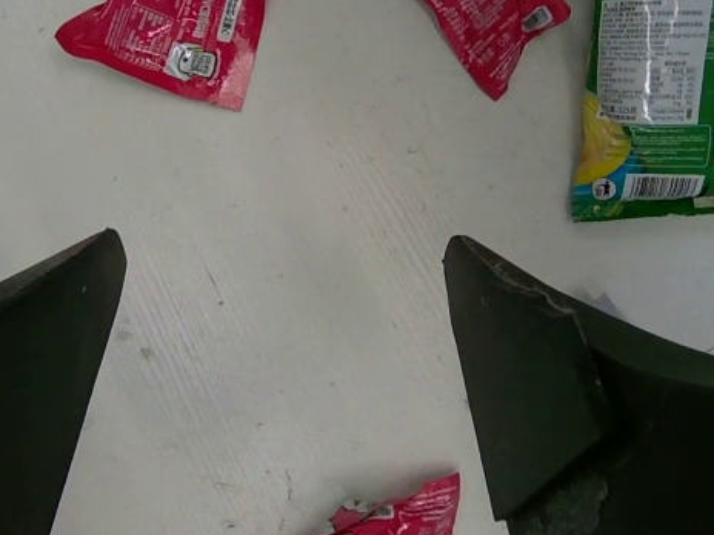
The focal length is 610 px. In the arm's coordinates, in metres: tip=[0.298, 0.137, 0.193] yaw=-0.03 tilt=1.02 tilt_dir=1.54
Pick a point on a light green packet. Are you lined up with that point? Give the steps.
Light green packet: pixel (693, 105)
Going straight down, the gripper lands at: (298, 256)
Error right in the image ≈ 0.190 m
Error up in the image ≈ 0.072 m
Image right, in the arm's axes = (cos(yaw), sin(yaw)) = (cos(-0.03), sin(-0.03)) = (1.000, -0.030)
Image up, in the arm's axes = (-sin(yaw), cos(yaw)) = (0.030, 1.000)
Move = error right * image right + error up * image up = 0.190 * (1.000, -0.030) + 0.072 * (0.030, 1.000) = (0.192, 0.066) m
New position = tip + move = (0.298, 0.137) + (0.192, 0.066) = (0.490, 0.203) m
Distance to move = sqrt(0.192^2 + 0.066^2) = 0.203 m
Lined up (within 0.02 m)? 0.203 >= 0.02, so no
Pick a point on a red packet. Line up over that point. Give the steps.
Red packet: pixel (179, 20)
Going straight down, the gripper lands at: (298, 256)
Error right in the image ≈ -0.067 m
Error up in the image ≈ 0.129 m
Image right, in the arm's axes = (cos(yaw), sin(yaw)) = (cos(-0.03), sin(-0.03)) = (1.000, -0.030)
Image up, in the arm's axes = (-sin(yaw), cos(yaw)) = (0.030, 1.000)
Move = error right * image right + error up * image up = -0.067 * (1.000, -0.030) + 0.129 * (0.030, 1.000) = (-0.063, 0.131) m
New position = tip + move = (0.298, 0.137) + (-0.063, 0.131) = (0.235, 0.268) m
Distance to move = sqrt((-0.063)^2 + 0.131^2) = 0.145 m
Lined up already (within 0.02 m)? 0.145 >= 0.02, so no
